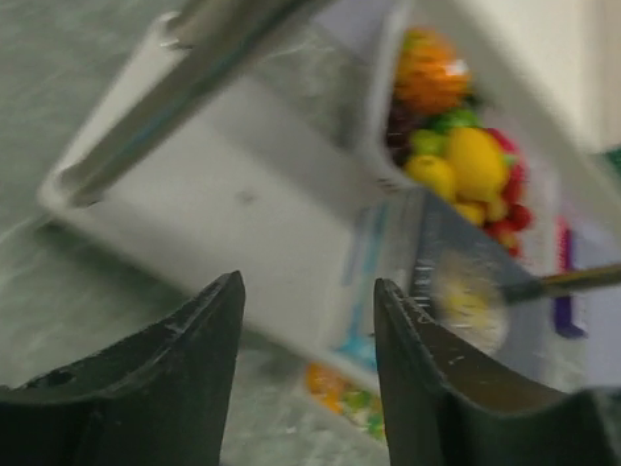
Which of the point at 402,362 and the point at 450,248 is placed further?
the point at 450,248

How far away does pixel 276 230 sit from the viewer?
1.456 feet

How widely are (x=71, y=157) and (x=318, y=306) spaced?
0.744 ft

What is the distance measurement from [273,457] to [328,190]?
0.248 m

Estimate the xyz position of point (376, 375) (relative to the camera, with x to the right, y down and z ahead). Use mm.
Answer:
(61, 130, 472)

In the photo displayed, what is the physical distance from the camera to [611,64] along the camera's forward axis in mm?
192

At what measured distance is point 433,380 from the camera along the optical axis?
7.6 centimetres

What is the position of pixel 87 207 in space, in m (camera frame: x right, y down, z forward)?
(-0.148, -0.017, 0.346)

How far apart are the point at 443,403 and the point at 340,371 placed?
405 millimetres

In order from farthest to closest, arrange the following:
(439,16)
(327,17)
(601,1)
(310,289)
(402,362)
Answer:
(327,17), (310,289), (601,1), (439,16), (402,362)

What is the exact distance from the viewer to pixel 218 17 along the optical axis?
0.197 m

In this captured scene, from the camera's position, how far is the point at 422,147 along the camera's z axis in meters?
0.606

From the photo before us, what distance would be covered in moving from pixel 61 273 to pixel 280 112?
23.1 centimetres

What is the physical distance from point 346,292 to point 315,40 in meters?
0.338

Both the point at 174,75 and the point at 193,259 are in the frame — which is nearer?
the point at 174,75

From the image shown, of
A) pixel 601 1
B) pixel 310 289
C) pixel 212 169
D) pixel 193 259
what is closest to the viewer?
pixel 601 1

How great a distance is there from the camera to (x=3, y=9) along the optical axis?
1.336 ft

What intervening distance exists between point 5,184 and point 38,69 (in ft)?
0.332

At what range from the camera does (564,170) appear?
185mm

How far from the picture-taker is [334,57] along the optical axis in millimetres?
650

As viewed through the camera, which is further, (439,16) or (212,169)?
(212,169)

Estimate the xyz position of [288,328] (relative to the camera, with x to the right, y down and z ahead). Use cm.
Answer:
(-1.8, 7.8, 42.5)

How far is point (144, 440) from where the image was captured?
2.96 inches
